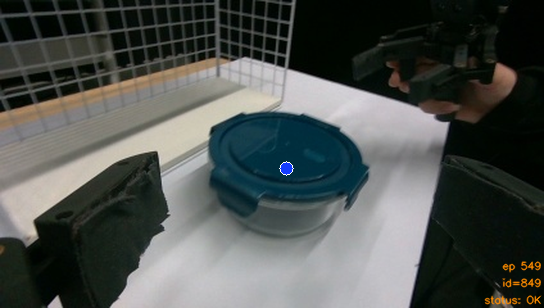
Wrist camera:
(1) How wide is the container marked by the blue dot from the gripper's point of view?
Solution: 0.139 m
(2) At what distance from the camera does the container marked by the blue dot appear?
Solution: 0.238 m
